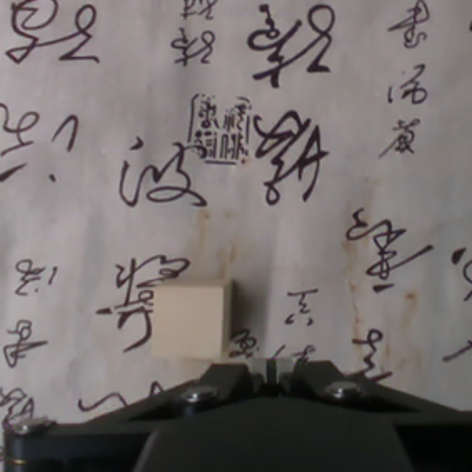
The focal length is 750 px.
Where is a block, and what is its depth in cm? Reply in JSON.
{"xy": [192, 302], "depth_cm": 33.3}
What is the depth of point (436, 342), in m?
0.34
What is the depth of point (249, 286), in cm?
34.2
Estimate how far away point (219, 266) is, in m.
0.34
